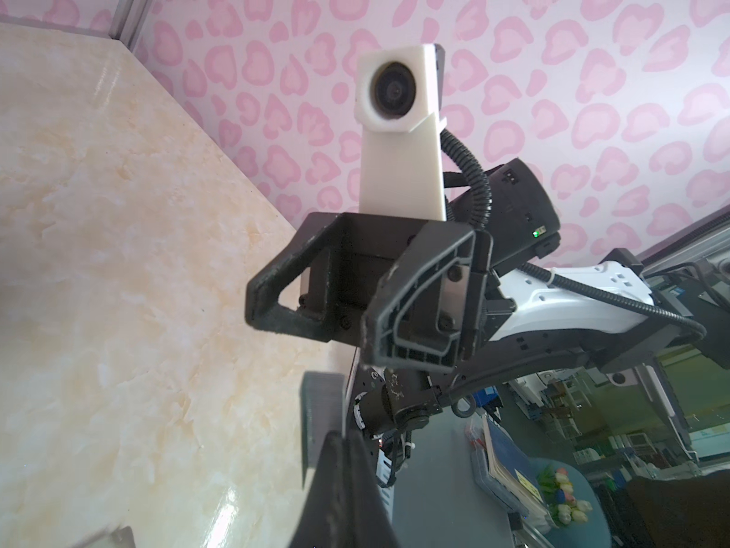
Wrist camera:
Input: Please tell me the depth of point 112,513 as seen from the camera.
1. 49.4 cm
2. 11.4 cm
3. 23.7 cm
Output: 3
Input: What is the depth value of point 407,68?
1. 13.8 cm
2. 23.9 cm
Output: 1
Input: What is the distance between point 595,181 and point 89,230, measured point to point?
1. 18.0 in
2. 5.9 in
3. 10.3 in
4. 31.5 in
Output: 4
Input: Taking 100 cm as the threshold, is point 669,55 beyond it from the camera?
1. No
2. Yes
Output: 1
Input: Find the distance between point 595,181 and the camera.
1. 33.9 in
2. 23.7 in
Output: 2
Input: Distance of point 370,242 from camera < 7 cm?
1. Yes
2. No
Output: 2
